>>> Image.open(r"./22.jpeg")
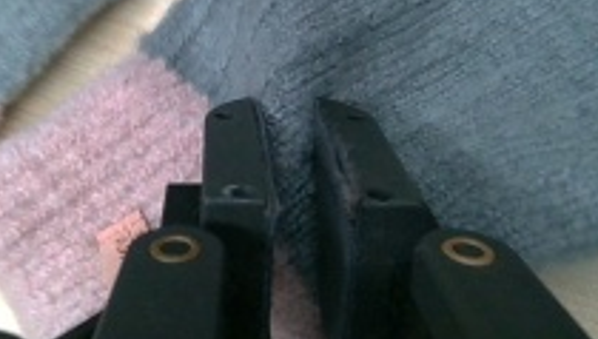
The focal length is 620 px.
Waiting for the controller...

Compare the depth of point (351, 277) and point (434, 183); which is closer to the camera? point (351, 277)
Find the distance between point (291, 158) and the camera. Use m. 0.093 m
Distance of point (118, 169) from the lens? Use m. 0.094 m
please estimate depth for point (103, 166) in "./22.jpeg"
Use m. 0.094 m
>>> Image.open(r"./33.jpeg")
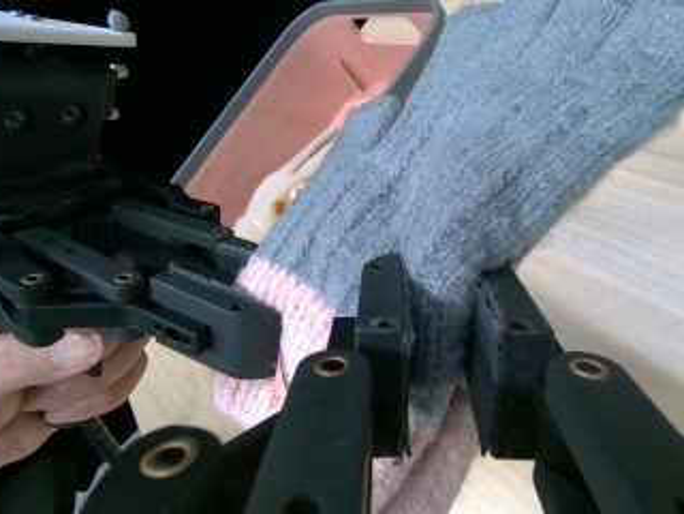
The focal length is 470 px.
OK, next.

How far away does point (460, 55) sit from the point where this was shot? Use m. 0.136 m
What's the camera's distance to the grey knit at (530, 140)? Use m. 0.090 m
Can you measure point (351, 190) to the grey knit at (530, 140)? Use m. 0.063 m
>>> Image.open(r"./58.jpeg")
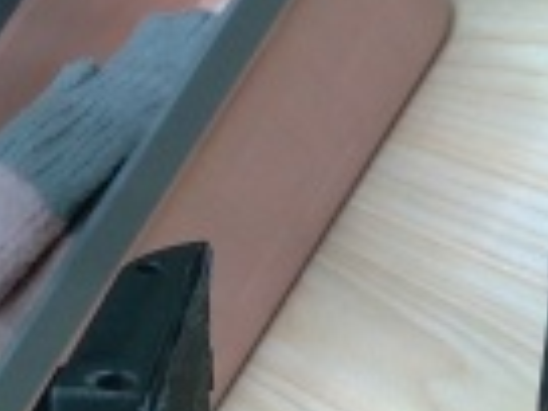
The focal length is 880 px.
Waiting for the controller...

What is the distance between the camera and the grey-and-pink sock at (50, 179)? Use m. 0.315 m
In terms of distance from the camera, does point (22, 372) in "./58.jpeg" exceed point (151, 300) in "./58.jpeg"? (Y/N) Y
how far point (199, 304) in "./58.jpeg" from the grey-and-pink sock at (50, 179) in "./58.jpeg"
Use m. 0.232 m
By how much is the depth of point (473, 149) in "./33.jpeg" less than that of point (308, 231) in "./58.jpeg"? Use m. 0.213 m
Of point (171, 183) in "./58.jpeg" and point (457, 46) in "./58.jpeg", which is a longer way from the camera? point (457, 46) in "./58.jpeg"
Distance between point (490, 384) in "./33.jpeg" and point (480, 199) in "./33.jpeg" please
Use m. 0.037 m
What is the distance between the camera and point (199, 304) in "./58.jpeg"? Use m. 0.095 m
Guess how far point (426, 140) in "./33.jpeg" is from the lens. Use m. 0.127 m
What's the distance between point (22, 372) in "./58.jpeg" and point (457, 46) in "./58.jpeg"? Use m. 0.192 m
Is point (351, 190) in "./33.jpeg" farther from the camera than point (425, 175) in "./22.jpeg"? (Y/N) Y
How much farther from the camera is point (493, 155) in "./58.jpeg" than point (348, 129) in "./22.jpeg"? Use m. 0.204 m
